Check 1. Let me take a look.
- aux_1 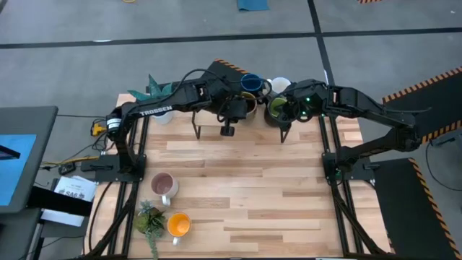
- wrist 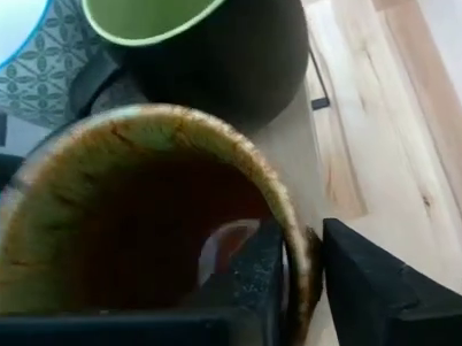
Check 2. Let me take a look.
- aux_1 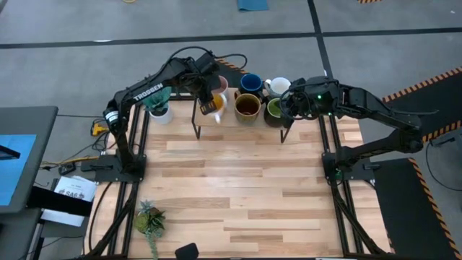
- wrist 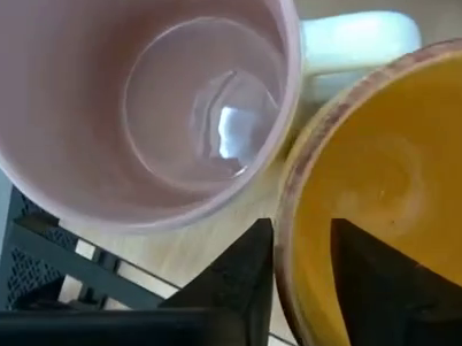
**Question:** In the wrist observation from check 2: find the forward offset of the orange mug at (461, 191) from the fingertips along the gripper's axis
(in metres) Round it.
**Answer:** 0.04 m

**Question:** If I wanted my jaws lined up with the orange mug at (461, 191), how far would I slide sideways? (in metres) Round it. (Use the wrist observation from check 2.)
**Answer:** 0.07 m to the right

